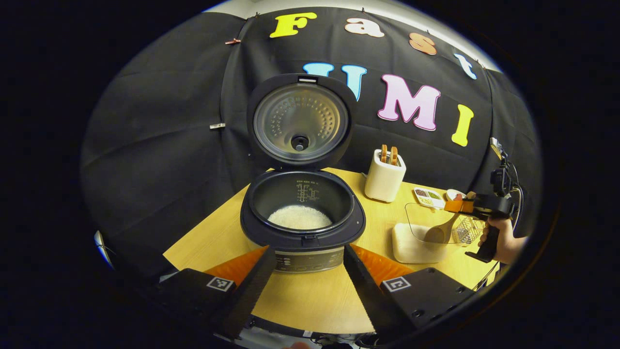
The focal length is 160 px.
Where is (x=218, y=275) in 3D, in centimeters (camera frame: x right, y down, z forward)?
(-6.4, 7.7, 7.4)

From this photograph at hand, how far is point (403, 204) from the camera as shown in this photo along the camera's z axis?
0.546 meters

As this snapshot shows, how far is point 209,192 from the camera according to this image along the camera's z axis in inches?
33.23

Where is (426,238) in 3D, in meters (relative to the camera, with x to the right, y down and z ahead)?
(0.334, 0.197, 0.318)

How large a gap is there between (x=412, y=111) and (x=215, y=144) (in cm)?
116.6

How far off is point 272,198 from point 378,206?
39.0cm

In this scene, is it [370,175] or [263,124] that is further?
[370,175]

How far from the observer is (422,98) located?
1.828 feet

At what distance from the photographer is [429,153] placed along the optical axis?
2.229 ft

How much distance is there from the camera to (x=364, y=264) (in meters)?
0.098

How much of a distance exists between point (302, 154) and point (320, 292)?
1.206 ft

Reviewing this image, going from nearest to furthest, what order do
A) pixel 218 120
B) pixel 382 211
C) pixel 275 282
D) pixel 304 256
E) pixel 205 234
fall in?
pixel 304 256 < pixel 275 282 < pixel 205 234 < pixel 382 211 < pixel 218 120

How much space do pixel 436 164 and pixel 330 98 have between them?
821 mm

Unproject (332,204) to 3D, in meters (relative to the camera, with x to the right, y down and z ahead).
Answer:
(0.057, 0.077, 0.386)

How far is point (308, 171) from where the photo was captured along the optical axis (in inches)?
15.87

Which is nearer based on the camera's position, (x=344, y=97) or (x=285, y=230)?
(x=285, y=230)

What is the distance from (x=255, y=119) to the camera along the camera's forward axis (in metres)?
0.297

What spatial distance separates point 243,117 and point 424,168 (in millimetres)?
1152

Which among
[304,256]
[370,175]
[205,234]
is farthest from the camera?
[370,175]

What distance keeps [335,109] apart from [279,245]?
313 millimetres

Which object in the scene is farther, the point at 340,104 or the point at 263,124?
the point at 263,124

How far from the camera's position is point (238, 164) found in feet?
3.183

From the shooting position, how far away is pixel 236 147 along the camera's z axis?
3.024 ft
